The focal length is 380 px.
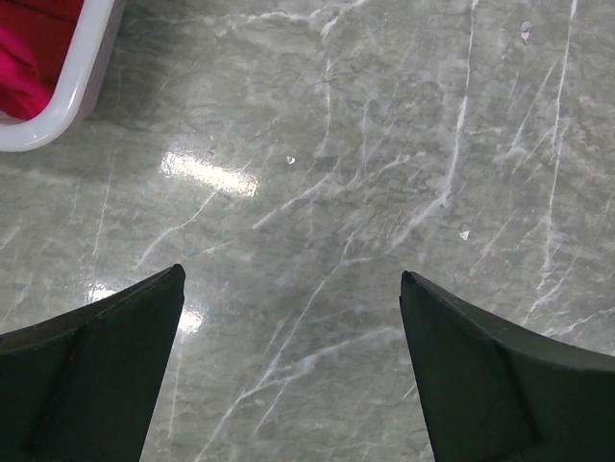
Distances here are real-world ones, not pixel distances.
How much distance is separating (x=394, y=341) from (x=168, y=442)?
219mm

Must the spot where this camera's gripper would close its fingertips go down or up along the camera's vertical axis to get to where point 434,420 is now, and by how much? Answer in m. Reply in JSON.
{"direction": "down", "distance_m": 0.037}

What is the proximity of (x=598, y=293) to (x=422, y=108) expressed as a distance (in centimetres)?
26.1

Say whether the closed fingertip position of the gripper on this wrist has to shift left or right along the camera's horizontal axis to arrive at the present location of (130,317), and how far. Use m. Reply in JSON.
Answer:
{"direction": "left", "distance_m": 0.044}

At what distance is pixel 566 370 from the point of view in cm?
5.7

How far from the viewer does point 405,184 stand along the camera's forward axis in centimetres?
34.1

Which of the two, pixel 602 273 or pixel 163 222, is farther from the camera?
pixel 602 273

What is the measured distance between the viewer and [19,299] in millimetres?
300

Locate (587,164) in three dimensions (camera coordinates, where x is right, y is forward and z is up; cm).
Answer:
(27.7, 36.6, 6.8)

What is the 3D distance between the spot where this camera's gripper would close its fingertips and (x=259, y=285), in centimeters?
18.3

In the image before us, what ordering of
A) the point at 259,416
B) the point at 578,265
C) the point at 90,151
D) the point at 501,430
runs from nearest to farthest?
the point at 501,430
the point at 90,151
the point at 259,416
the point at 578,265

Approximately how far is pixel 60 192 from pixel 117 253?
66 mm

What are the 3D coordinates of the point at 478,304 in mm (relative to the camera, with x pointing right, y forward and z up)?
(165, 358, -68)

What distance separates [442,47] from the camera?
13.31 inches

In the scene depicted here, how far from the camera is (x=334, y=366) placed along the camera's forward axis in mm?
341

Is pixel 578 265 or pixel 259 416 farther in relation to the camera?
pixel 578 265

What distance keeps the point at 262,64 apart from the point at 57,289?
0.823 ft

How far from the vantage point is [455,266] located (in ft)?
1.156

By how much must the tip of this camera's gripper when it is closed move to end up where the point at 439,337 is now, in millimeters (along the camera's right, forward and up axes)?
(44, -43, -12)

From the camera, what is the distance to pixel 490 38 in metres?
0.344

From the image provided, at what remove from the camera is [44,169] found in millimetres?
297

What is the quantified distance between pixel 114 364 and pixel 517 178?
372 millimetres

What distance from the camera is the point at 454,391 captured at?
96mm

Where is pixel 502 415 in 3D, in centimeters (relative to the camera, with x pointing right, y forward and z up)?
(3.8, 7.2, -3.5)

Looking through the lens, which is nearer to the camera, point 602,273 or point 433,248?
point 433,248

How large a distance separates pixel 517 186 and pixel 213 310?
0.998 ft

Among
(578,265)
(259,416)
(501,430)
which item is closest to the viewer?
(501,430)
